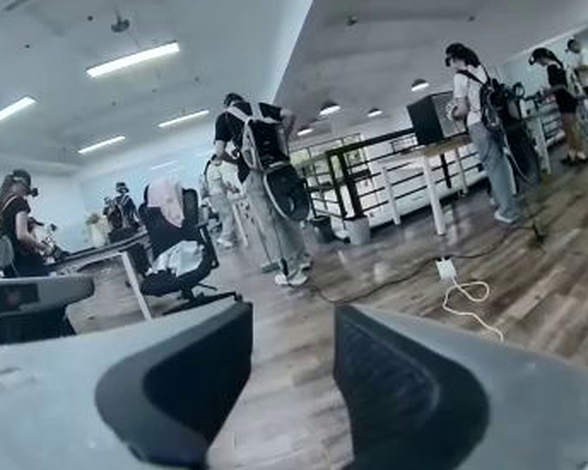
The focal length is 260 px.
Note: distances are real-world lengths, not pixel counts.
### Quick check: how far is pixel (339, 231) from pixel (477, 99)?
My estimate is 6.3 feet.

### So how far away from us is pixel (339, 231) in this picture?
I'd estimate 9.7 feet.

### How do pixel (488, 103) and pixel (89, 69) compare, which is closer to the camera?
Pixel (488, 103) is closer to the camera.

